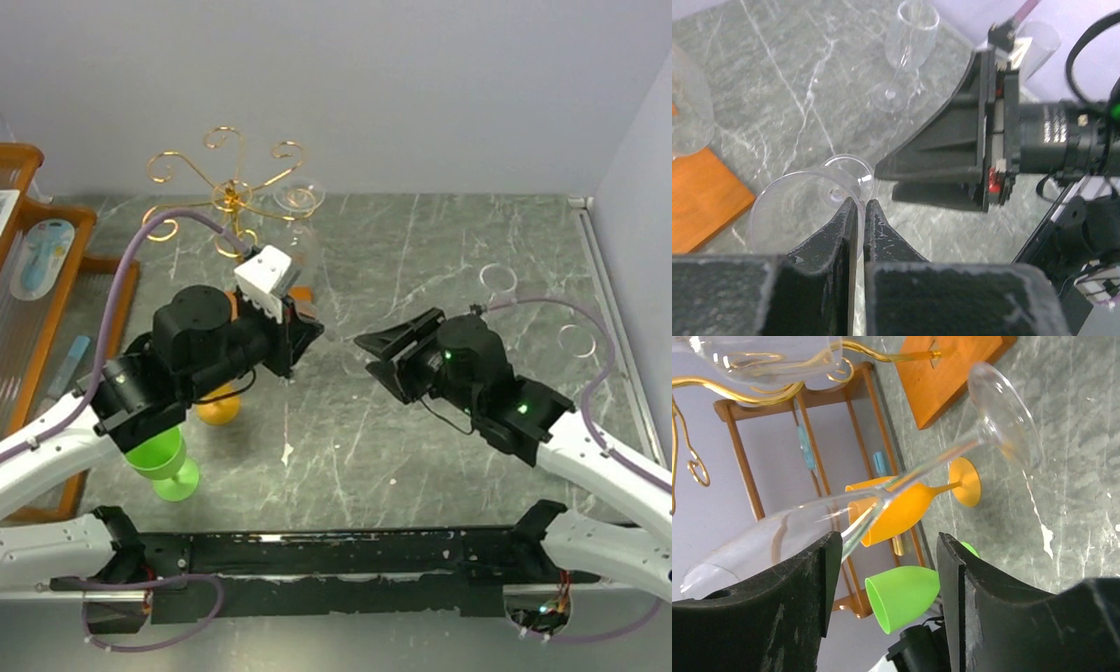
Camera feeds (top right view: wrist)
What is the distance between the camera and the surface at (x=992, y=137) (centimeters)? 21.7
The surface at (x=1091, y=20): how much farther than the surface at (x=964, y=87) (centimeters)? 32.8
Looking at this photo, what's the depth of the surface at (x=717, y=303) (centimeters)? 3.0
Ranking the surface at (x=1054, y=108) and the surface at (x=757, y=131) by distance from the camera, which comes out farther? surface at (x=757, y=131)
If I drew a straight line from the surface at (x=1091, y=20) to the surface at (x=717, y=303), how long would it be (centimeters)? 69.4
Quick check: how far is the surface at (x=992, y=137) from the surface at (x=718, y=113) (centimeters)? 43.2
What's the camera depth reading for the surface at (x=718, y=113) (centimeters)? 46.1
